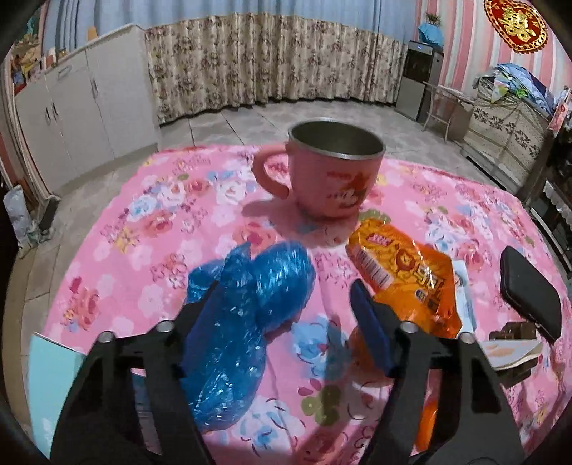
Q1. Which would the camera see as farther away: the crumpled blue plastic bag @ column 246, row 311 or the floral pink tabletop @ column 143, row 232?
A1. My answer is the floral pink tabletop.

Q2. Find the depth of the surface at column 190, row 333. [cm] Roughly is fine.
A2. 7 cm.

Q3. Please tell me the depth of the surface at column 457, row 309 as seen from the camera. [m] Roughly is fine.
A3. Maybe 0.13 m.

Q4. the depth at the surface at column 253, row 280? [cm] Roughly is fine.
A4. The depth is 11 cm.

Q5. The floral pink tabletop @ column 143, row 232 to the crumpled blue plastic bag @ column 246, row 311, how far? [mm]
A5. They're about 139 mm apart.

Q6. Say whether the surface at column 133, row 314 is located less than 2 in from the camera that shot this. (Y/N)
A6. N.

